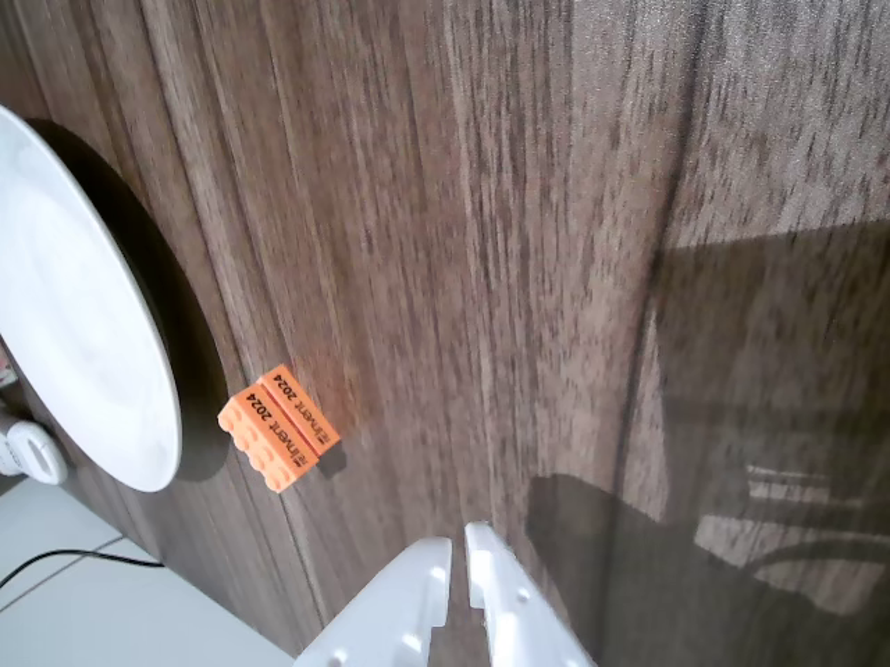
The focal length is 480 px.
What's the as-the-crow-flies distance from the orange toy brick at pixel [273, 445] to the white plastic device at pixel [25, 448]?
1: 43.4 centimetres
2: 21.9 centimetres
1
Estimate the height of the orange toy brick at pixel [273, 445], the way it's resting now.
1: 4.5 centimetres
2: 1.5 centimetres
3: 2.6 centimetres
3
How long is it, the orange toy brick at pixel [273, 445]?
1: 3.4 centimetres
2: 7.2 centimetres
1
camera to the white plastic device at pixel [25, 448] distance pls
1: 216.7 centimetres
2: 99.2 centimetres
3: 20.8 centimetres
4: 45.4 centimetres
4
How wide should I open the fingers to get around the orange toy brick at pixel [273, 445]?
1.9 centimetres
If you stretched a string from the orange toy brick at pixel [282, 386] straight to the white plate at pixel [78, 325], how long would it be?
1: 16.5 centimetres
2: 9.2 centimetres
1
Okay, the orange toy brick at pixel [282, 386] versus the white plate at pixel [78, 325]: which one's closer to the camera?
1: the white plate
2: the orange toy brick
2
